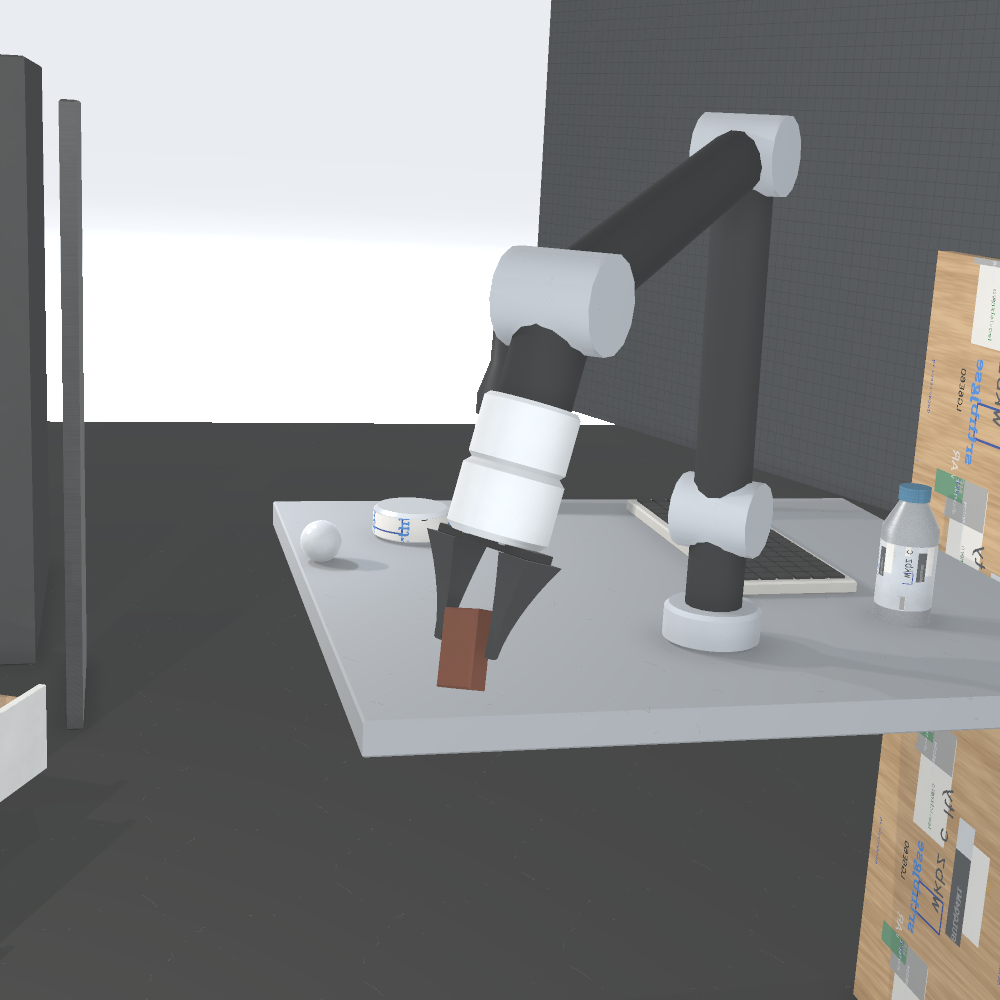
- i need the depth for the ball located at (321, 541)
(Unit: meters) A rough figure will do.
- 1.6 metres
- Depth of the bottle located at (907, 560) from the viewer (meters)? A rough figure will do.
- 1.5 metres
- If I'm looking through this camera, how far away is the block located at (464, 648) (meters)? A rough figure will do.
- 1.0 metres
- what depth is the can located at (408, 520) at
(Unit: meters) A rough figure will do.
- 1.7 metres
